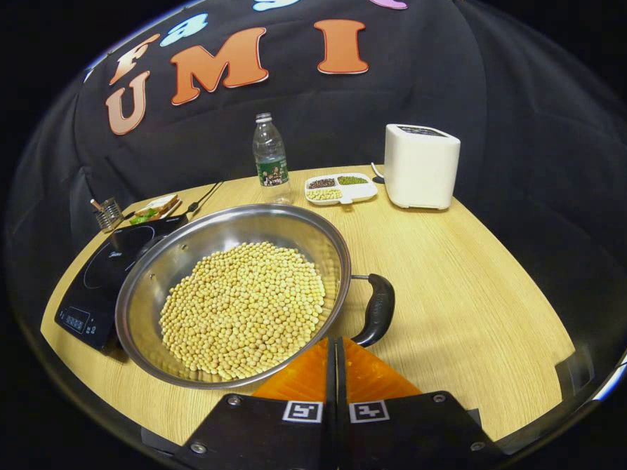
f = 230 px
I need the depth offset of the sandwich plate located at [153, 207] relative to the wide steel pot located at [333, 236], please.
by 0.233 metres

Give me the depth of the white appliance located at [421, 165].
I'd say 0.325 metres.

Need depth of the point at [307, 132] from the camera.
About 0.643 metres from the camera.

